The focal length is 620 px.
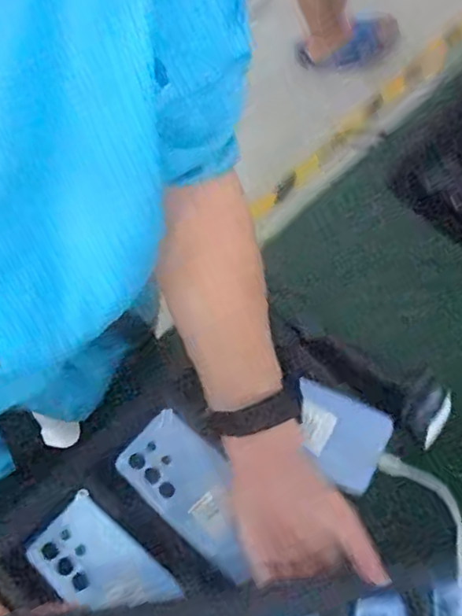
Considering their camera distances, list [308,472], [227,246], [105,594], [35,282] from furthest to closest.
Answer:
1. [105,594]
2. [308,472]
3. [227,246]
4. [35,282]

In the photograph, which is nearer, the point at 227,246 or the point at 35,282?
the point at 35,282

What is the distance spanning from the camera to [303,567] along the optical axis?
1.643ft

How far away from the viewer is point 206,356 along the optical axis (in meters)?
0.455

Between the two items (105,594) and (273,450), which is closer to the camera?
(273,450)

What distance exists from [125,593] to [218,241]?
0.341 metres

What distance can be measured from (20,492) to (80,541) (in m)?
0.074

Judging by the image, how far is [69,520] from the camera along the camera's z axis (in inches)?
22.16

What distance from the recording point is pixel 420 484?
0.549 meters

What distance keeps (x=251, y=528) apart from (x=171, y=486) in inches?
5.01

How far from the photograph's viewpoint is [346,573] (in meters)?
0.528

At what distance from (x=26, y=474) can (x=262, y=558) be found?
240 millimetres

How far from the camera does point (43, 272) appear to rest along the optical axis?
30.0 centimetres

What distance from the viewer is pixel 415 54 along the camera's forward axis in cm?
158.9

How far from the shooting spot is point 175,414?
60.1cm

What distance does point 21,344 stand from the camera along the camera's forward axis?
311 millimetres

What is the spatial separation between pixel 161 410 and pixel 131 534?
0.396ft

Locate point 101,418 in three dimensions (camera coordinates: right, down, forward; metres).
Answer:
(-0.127, 0.110, 0.599)

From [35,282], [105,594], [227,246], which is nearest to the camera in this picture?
[35,282]

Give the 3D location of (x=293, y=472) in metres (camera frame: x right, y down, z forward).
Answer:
(0.049, 0.128, 0.475)

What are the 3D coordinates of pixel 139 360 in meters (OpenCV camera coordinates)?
(-0.091, 0.053, 0.613)

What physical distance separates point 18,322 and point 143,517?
33.1 centimetres
